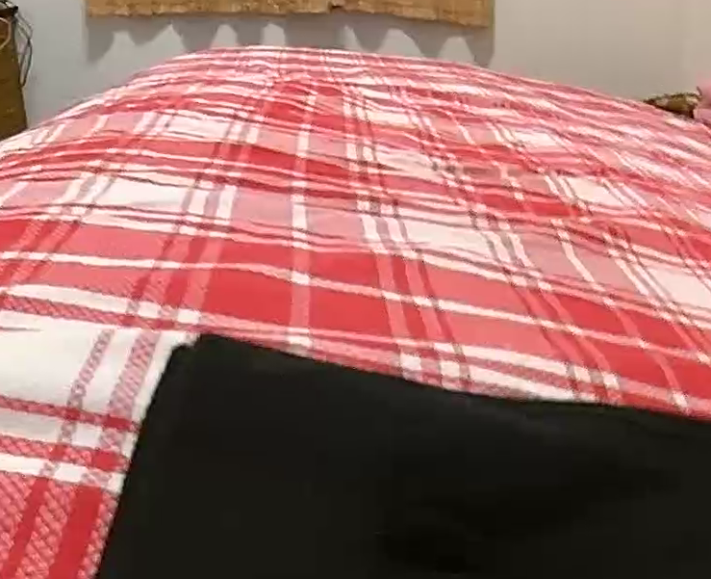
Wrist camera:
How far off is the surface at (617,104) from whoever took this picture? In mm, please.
It's roughly 1219mm from the lens.
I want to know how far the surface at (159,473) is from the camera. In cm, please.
It's 10.6cm away.
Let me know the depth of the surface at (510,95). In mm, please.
902mm from the camera.
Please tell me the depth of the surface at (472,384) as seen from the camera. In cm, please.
That's 18.7cm.
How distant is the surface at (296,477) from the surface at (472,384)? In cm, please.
approx 9.0cm
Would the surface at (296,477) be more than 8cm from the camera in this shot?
yes
